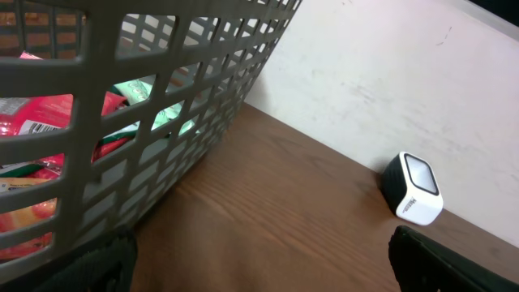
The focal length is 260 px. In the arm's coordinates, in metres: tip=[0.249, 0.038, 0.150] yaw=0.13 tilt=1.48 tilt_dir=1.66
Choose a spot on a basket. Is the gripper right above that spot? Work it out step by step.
Basket: pixel (206, 52)
Spot straight below the gripper: below the image
Gap right in the image ≈ -0.045 m
Gap up in the image ≈ 0.078 m
Image right, in the arm's axes = (cos(yaw), sin(yaw)) = (cos(0.13), sin(0.13)) = (0.992, 0.130)
Image up, in the arm's axes = (-sin(yaw), cos(yaw)) = (-0.130, 0.992)
Move = gap right · image right + gap up · image up = -0.045 · (0.992, 0.130) + 0.078 · (-0.130, 0.992) = (-0.055, 0.072) m
Goal = tip + move = (0.249, 0.038) + (-0.055, 0.072) = (0.194, 0.110) m
Length of the move = √((-0.055)² + 0.072²) = 0.091 m
Lined up (within 0.02 m)? 0.091 ≥ 0.02, so no
